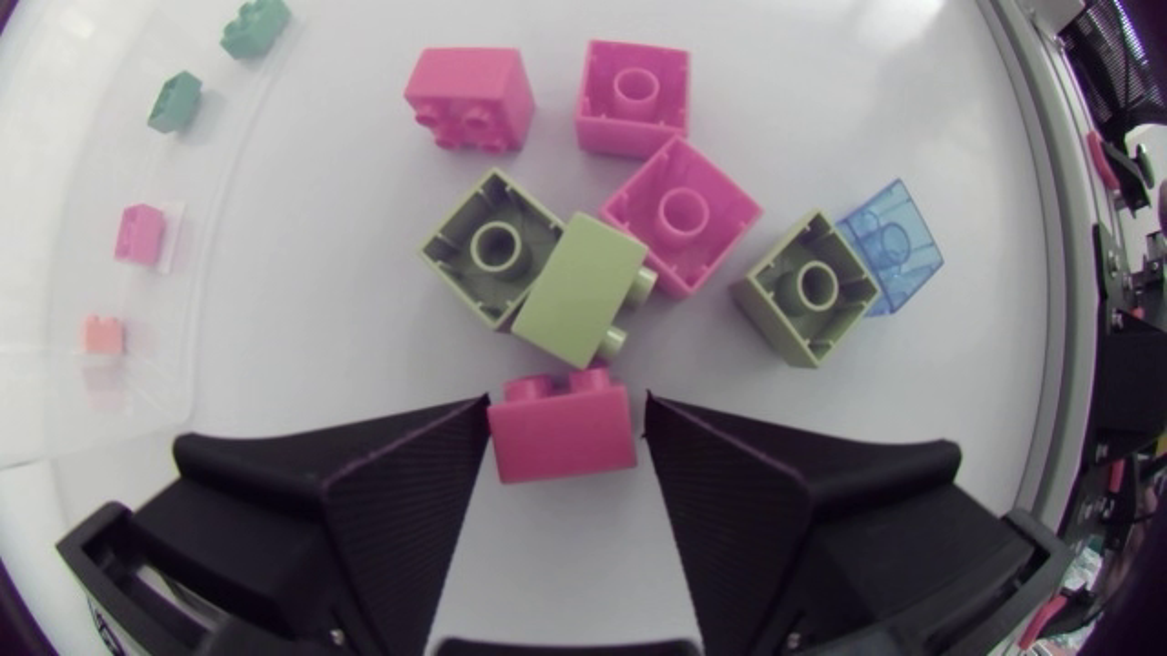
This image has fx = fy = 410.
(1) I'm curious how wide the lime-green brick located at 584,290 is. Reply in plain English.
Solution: roughly 1.9 cm
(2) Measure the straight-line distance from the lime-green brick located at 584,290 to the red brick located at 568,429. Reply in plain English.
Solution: 3.2 cm or so.
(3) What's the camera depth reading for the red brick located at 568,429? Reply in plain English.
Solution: 9.2 cm.
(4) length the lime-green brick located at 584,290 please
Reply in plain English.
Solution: 3.2 cm, roughly.
